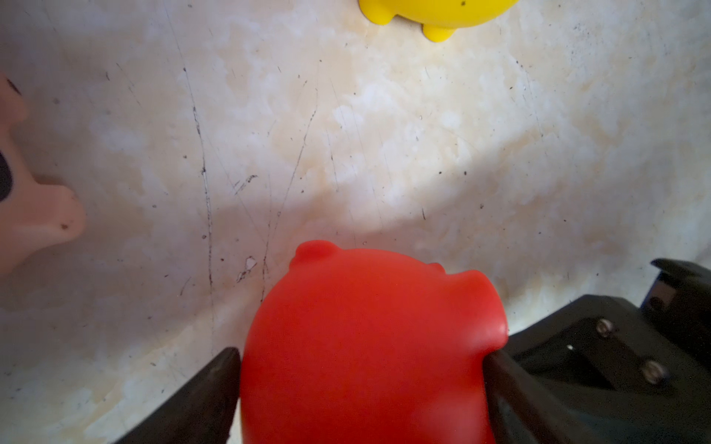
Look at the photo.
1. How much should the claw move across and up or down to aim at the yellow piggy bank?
50 millimeters right, 123 millimeters up
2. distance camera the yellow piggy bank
149 millimeters
